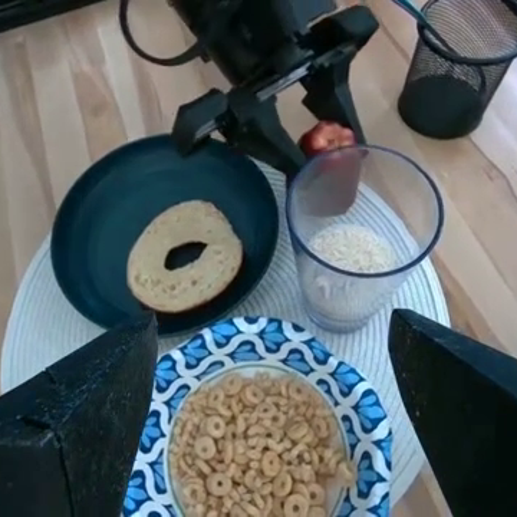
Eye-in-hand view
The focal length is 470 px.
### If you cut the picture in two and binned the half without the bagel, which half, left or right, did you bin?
Right.

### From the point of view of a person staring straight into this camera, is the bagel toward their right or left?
Right.

